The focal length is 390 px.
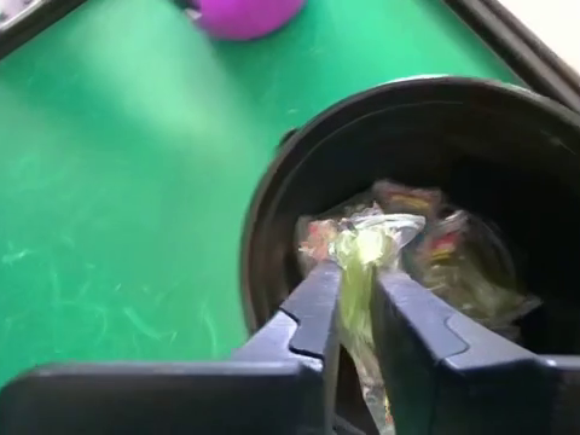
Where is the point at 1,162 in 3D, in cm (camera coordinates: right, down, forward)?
(-25.5, -4.9, 37.1)

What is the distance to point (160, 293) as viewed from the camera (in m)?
0.294

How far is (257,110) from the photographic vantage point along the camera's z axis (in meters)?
0.312

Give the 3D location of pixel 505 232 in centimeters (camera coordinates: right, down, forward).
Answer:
(12.8, 0.9, 22.2)

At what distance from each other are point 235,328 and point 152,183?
134 mm

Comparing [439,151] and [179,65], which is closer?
[439,151]

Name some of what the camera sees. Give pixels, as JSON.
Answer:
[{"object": "greenish clear-wrapped candy", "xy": [357, 261]}]

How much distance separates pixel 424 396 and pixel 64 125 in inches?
15.26

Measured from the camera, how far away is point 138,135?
13.30 inches

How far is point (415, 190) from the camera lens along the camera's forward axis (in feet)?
0.703

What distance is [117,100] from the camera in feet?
1.163

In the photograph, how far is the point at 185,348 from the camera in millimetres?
277

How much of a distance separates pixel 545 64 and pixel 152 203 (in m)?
0.299

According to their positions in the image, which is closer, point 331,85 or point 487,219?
point 487,219

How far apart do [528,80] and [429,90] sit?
0.492 feet

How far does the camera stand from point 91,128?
0.354 m

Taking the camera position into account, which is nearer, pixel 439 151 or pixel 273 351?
pixel 273 351

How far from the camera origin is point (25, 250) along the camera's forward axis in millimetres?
337
